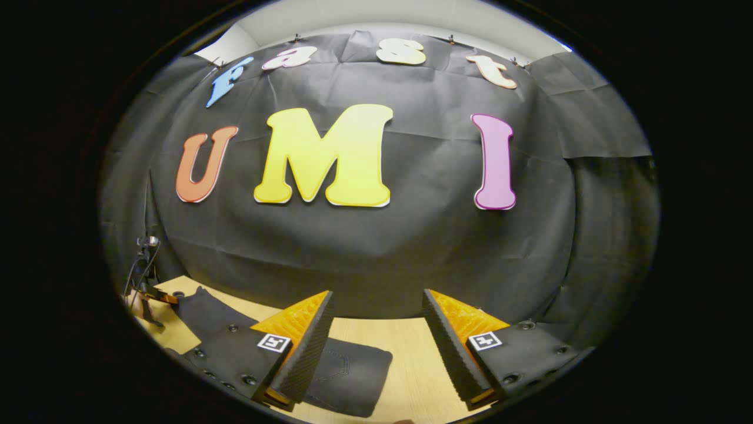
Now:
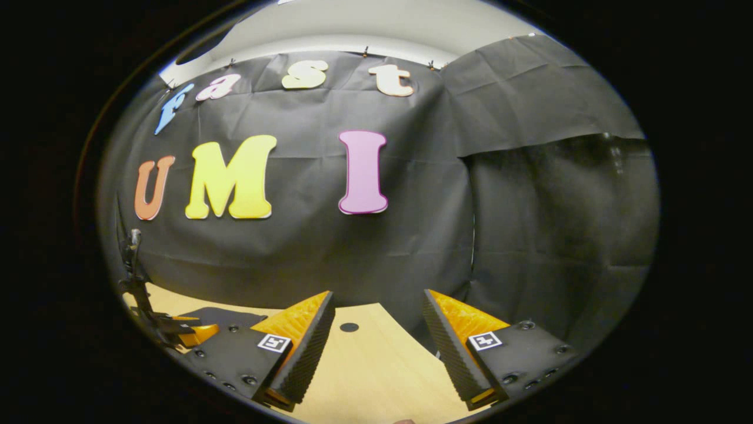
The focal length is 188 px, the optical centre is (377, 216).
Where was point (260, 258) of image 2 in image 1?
[367, 259]
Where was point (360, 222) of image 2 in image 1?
[488, 219]
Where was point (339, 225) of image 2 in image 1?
[471, 222]
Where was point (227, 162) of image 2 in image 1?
[322, 132]
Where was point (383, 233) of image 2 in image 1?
[505, 233]
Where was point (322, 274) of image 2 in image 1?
[438, 279]
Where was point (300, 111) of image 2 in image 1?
[410, 86]
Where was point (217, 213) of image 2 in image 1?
[306, 197]
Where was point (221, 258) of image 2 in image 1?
[306, 256]
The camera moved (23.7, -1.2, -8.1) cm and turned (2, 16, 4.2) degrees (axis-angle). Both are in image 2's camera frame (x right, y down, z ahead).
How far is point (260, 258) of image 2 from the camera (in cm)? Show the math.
In image 1: (367, 259)
Lens distortion: too large to triangulate
Depth ≈ 51.0 cm
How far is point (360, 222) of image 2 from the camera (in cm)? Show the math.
In image 1: (488, 219)
Lens distortion: too large to triangulate
Depth ≈ 62.0 cm
